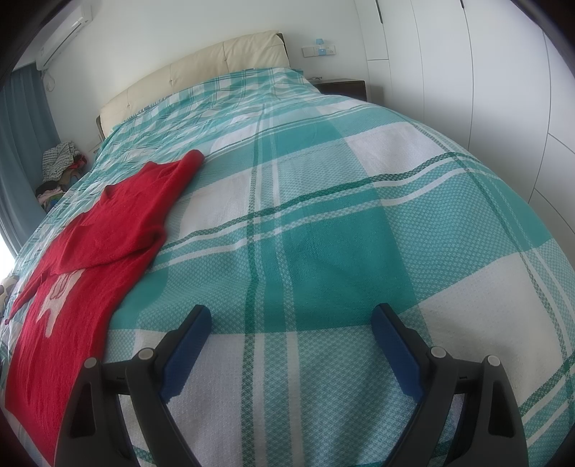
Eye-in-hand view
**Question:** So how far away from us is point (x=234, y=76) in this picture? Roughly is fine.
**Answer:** approx. 42 in

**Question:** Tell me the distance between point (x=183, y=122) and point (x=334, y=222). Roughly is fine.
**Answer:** approx. 43 in

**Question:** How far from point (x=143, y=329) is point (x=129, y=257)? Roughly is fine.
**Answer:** approx. 4 in

